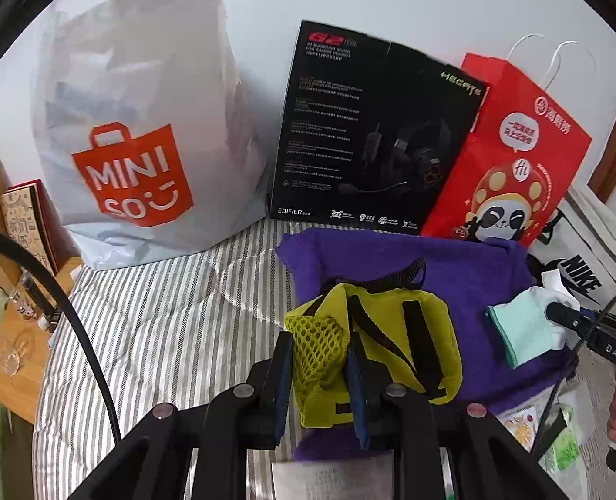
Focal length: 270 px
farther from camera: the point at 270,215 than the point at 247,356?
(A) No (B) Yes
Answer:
B
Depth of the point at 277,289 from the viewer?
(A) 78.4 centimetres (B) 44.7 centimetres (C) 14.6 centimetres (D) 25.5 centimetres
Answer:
D
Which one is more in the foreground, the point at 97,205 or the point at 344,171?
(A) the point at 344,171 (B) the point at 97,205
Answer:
B
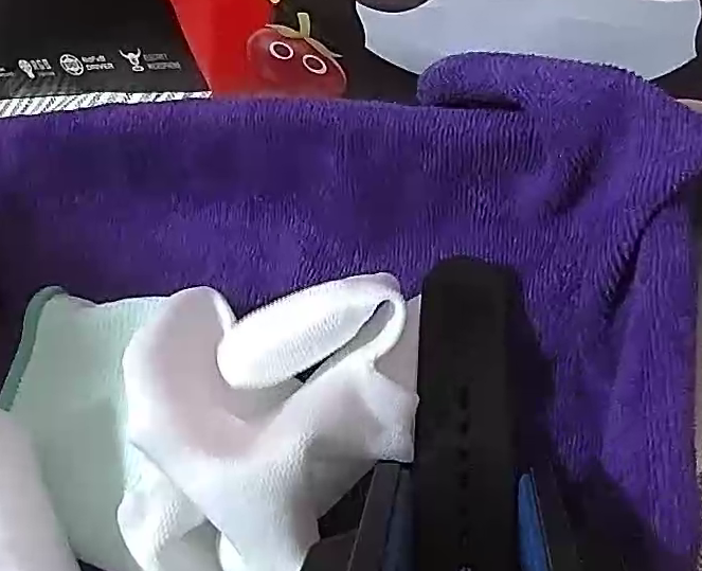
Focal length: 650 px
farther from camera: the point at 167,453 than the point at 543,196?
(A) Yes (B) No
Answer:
B
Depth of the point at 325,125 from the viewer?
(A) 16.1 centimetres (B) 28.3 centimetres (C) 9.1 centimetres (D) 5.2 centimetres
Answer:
A
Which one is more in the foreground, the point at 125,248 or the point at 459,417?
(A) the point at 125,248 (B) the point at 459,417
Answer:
B
